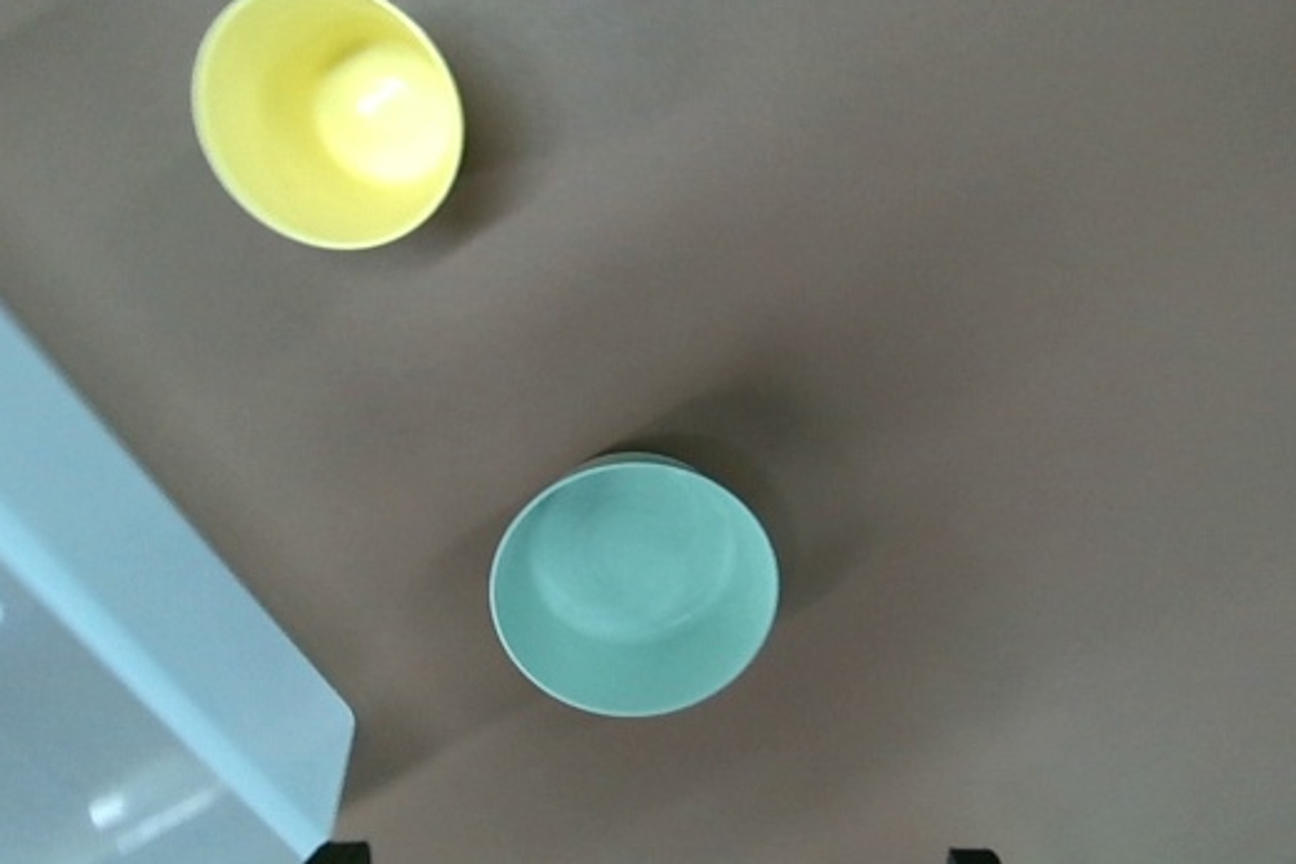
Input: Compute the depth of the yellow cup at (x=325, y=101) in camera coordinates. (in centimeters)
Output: 35.2 cm.
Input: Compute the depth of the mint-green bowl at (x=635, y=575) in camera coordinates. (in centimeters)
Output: 45.6 cm.
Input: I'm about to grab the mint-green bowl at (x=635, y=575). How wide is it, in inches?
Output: 4.8 in.
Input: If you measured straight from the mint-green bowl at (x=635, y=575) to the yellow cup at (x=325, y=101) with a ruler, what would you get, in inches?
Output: 9.2 in.
